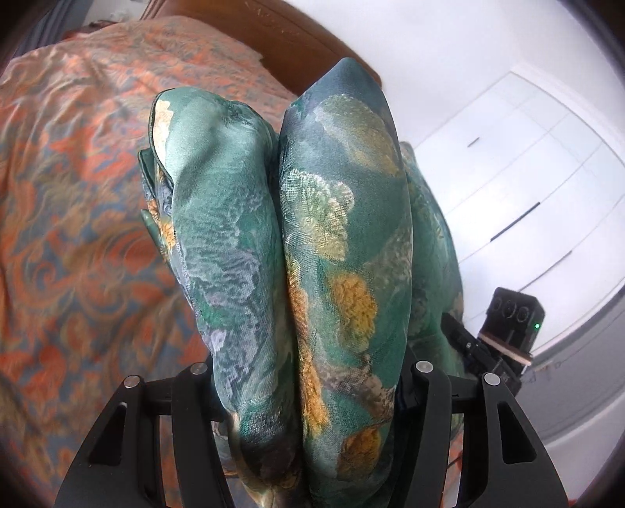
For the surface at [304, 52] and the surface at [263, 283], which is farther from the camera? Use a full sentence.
Of the surface at [304, 52] and the surface at [263, 283], the one farther from the camera is the surface at [304, 52].
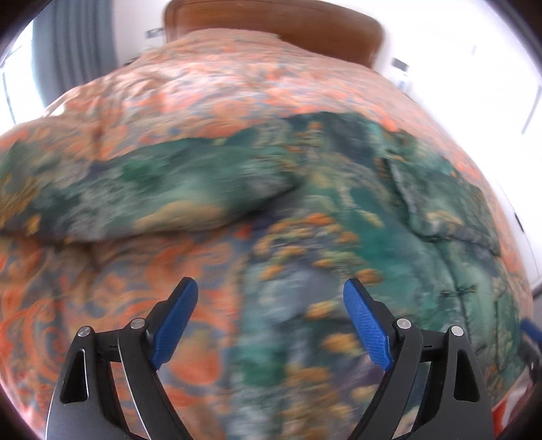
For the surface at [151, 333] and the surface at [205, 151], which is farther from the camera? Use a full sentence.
Of the surface at [151, 333] and the surface at [205, 151], the one farther from the camera is the surface at [205, 151].
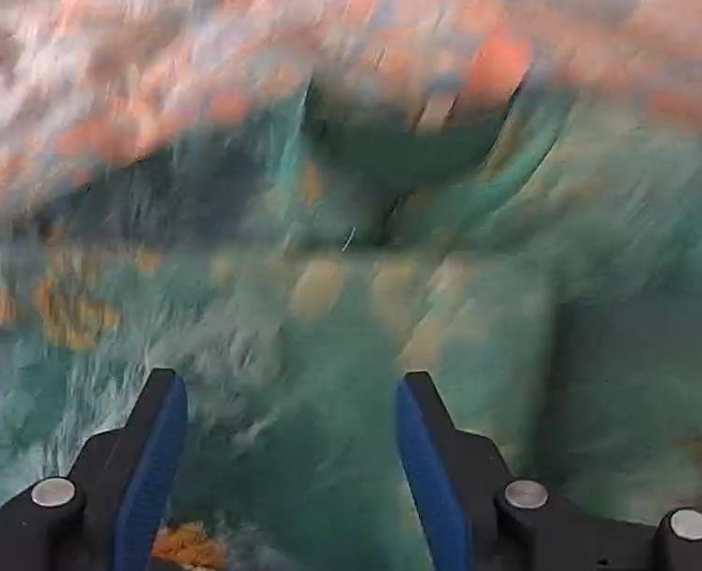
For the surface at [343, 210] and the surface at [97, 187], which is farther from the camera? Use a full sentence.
Of the surface at [343, 210] and the surface at [97, 187], the one farther from the camera is the surface at [97, 187].
